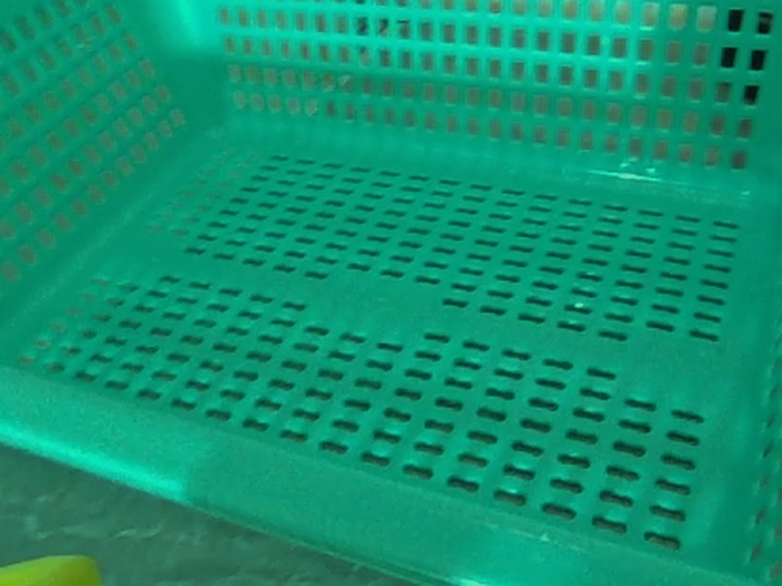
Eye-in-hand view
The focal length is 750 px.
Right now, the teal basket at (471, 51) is 0.24 m from the gripper tips.
